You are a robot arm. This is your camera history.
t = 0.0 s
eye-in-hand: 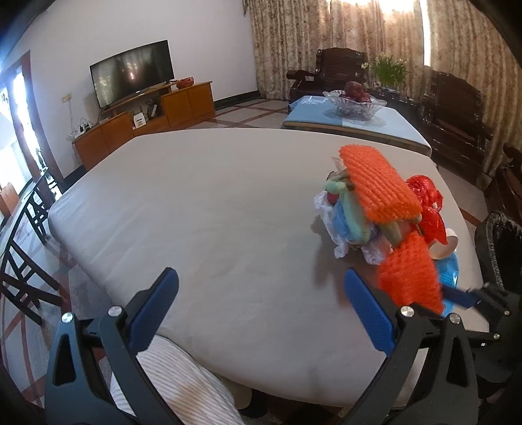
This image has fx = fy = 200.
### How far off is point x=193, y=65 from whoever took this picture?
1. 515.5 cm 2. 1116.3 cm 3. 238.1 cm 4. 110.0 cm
3. 238.1 cm

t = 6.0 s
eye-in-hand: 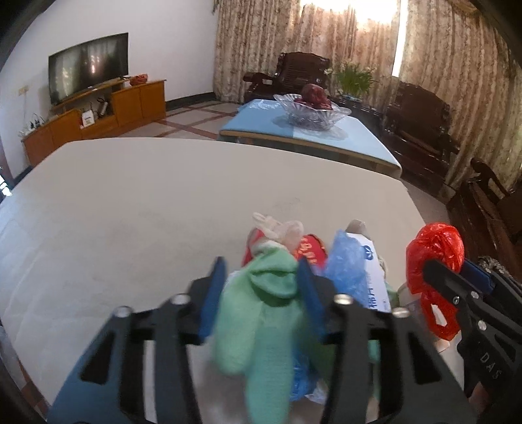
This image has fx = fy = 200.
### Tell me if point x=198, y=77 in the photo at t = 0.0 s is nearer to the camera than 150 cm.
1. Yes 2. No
2. No

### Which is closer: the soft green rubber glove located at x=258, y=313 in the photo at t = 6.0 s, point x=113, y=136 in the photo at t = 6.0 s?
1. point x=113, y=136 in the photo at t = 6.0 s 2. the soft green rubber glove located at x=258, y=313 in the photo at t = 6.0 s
2. the soft green rubber glove located at x=258, y=313 in the photo at t = 6.0 s

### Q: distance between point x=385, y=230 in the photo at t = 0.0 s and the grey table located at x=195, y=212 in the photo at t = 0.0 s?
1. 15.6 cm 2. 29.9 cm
2. 29.9 cm

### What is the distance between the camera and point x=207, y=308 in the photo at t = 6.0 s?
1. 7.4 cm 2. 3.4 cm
1. 7.4 cm

